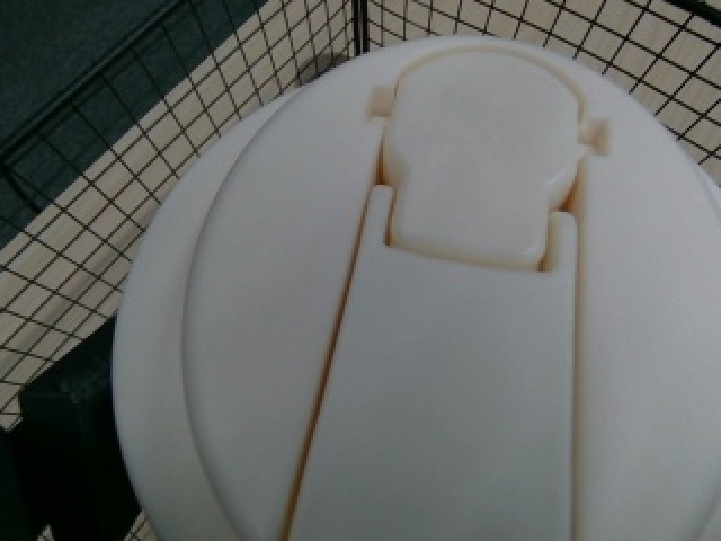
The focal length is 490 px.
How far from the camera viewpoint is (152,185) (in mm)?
326

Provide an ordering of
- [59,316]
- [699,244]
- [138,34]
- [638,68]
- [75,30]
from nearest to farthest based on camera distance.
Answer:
[699,244]
[138,34]
[59,316]
[638,68]
[75,30]

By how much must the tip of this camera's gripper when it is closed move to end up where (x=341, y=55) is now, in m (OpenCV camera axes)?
(-0.029, -0.167, 0.249)

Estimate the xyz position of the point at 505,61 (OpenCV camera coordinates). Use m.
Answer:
(0.023, -0.033, 0.075)

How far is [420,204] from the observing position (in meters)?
0.06

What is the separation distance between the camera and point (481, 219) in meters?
0.06

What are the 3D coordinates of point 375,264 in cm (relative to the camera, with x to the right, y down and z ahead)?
(0.2, -0.1, 6.1)

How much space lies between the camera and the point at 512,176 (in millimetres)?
65

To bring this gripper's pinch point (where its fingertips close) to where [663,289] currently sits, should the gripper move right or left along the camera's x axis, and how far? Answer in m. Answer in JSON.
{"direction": "right", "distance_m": 0.022}

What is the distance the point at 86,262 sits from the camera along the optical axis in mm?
307

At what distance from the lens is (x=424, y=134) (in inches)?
2.75

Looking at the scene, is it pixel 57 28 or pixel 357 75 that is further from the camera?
pixel 57 28

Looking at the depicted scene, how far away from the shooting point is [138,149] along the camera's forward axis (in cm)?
33.6

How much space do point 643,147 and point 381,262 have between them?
1.65 inches

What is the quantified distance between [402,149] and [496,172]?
1.4cm

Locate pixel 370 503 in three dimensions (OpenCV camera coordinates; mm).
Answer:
(1, 24, 50)

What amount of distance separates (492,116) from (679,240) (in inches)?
1.19

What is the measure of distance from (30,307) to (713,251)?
34.1cm

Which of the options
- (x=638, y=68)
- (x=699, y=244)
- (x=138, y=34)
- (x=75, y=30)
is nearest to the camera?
(x=699, y=244)

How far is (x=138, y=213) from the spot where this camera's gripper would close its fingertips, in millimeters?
263

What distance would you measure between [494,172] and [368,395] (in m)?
0.03

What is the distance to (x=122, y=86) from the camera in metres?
1.15

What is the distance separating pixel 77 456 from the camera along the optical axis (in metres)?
0.06

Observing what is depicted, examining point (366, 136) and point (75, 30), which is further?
point (75, 30)

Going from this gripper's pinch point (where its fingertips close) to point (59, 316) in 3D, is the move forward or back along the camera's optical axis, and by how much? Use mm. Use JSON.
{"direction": "forward", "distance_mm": 184}

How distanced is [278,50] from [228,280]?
34.7 cm
